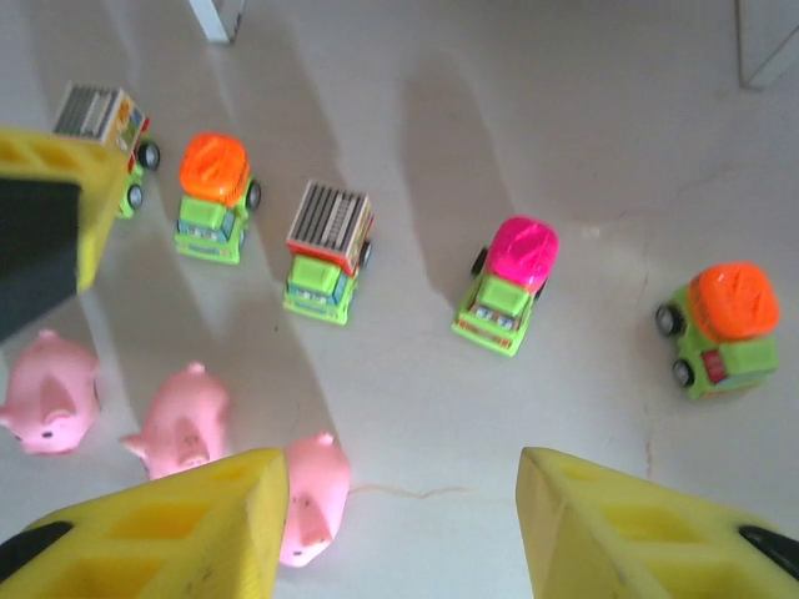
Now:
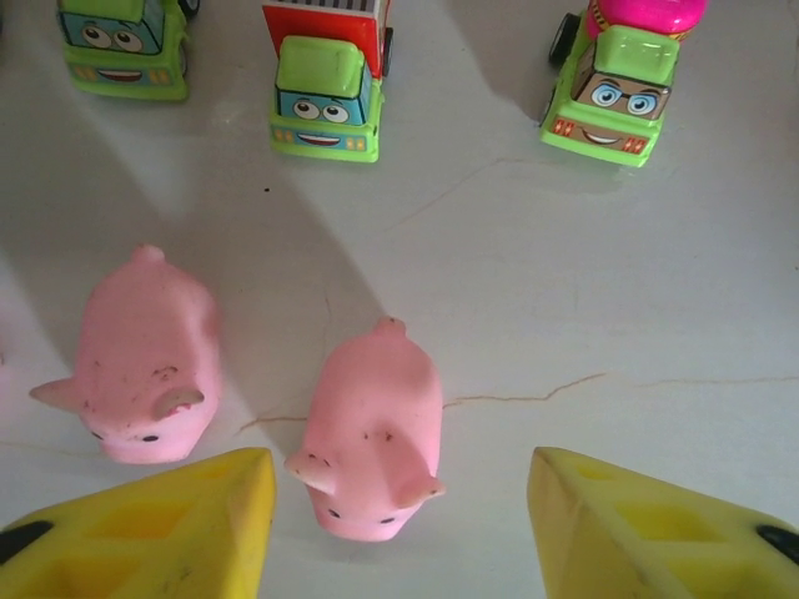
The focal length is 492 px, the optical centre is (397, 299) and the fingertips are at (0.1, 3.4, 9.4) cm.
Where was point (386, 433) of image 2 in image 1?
[306, 500]
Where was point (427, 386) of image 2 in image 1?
[339, 475]
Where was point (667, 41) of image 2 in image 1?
[520, 291]
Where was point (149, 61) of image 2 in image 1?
[220, 244]
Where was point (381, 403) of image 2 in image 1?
[307, 481]
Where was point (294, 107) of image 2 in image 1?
[296, 291]
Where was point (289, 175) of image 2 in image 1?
[291, 321]
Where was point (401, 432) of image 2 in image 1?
[315, 501]
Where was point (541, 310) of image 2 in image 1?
[431, 437]
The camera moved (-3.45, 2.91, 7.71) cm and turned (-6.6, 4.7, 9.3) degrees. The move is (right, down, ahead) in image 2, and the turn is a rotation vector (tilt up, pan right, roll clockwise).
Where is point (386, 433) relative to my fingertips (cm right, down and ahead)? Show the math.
Match in image 1: (306, 500)
Lens distortion: small
Without the rotation = (306, 500) rotated by (6.6, -4.7, -9.3) degrees = (297, 454)
Disparity in x = 297 - 386 = -89 px
Pixels from centre = 297 - 397 = -100 px
Depth = (focal length * move right - pixels from centre * move ahead) / disparity = (492 * (-3.45) - (-100) * 7.71) / (-89) = (-1697.4 - (-771)) / (-89) = -926.4 / (-89) = 10.4 cm
Right of the camera = (x - centre x) * depth / focal length = (386 - 397) * 10.4 / 492 = -0.2 cm
Down from the camera = (y - centre y) * depth / focal length = (433 - 299) * 10.4 / 492 = 2.8 cm
Offset = (right, down, depth) - fingertips = (-0.2, 2.8, 10.4) - (0.1, 3.4, 9.4) = (-0.3, -0.6, 1.0) cm
Between the fingers? maybe
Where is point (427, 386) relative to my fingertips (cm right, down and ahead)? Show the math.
Match in image 1: (339, 475)
Lens distortion: small
Without the rotation = (339, 475) rotated by (6.6, -4.7, -9.3) degrees = (325, 425)
Disparity in x = 325 - 427 = -102 px
Pixels from centre = 325 - 397 = -72 px
Depth = (focal length * move right - pixels from centre * move ahead) / disparity = (492 * (-3.45) - (-72) * 7.71) / (-102) = (-1697.4 - (-555.12)) / (-102) = -1142.28 / (-102) = 11.2 cm
Right of the camera = (x - centre x) * depth / focal length = (427 - 397) * 11.2 / 492 = 0.7 cm
Down from the camera = (y - centre y) * depth / focal length = (386 - 299) * 11.2 / 492 = 2.0 cm
Offset = (right, down, depth) - fingertips = (0.7, 2.0, 11.2) - (0.1, 3.4, 9.4) = (0.6, -1.4, 1.8) cm
Between the fingers? no
